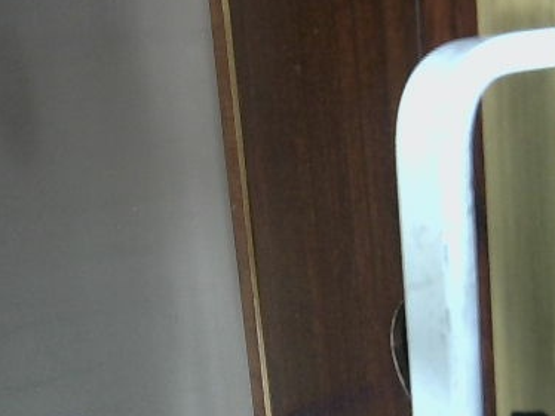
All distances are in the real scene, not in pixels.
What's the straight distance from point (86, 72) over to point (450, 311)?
166 millimeters
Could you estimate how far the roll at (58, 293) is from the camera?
Not in frame
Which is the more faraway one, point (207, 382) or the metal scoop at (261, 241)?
Not in the image
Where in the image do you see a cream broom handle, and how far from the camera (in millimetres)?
No cream broom handle visible
